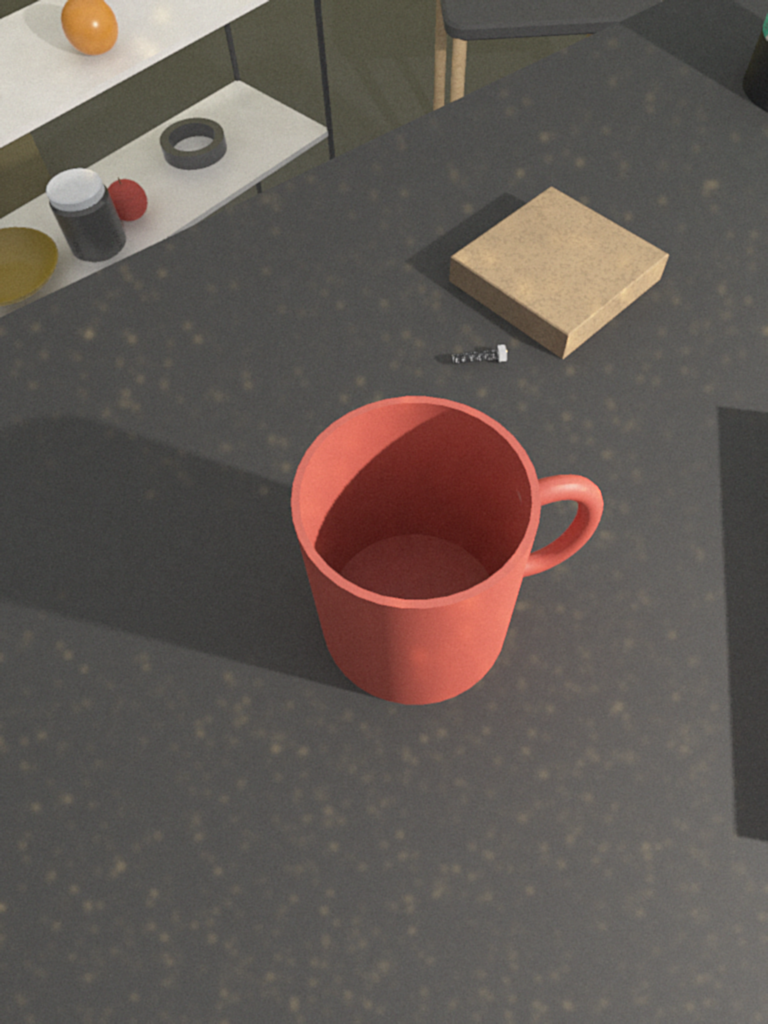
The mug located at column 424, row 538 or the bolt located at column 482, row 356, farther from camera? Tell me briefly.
The bolt is deeper.
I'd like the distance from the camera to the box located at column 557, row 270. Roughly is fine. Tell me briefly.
45 centimetres from the camera.
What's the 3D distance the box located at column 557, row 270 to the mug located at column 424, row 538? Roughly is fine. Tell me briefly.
It's about 19 centimetres.
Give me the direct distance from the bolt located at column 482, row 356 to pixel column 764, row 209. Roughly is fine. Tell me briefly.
24 centimetres or so.
